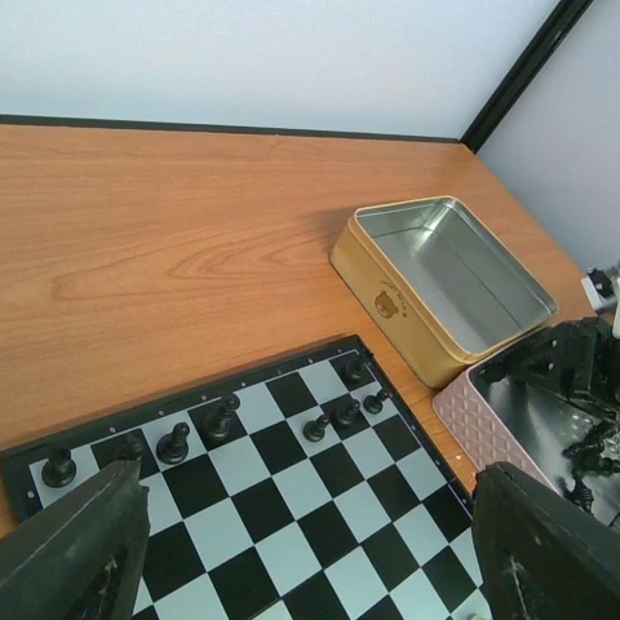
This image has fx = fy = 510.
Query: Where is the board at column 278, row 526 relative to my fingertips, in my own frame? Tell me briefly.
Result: Shift 19 mm left, 178 mm down and 154 mm forward.
